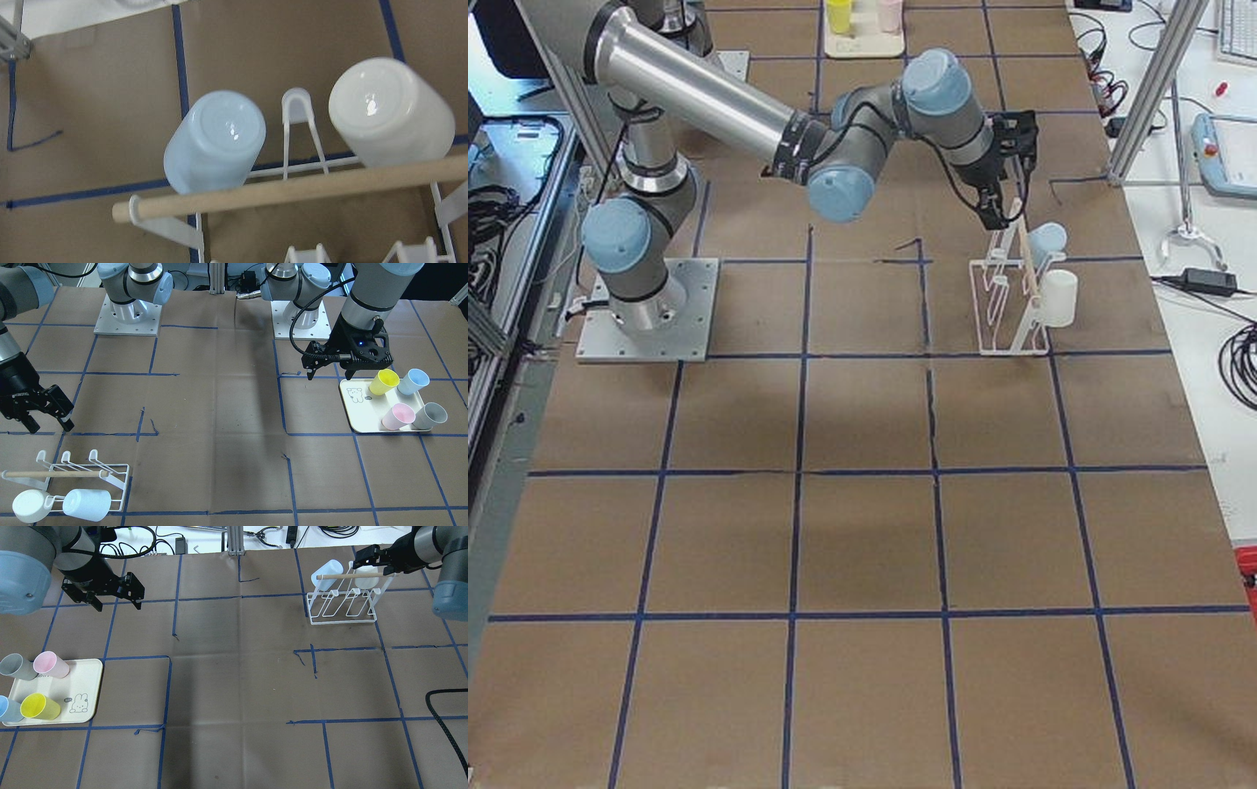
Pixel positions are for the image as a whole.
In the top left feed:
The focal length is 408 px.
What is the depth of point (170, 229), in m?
0.33
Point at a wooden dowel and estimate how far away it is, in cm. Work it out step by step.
Location: (300, 193)
Edges: (297, 178), (300, 201)
Size in pixels = √((300 − 297)² + (201 − 178)²) = 23 px
True size ≈ 1.4 cm
Distance = focal length × true size ÷ size in pixels = 408 × 1.4 ÷ 23 = 24.8 cm
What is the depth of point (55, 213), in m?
0.49
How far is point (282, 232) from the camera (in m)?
0.41
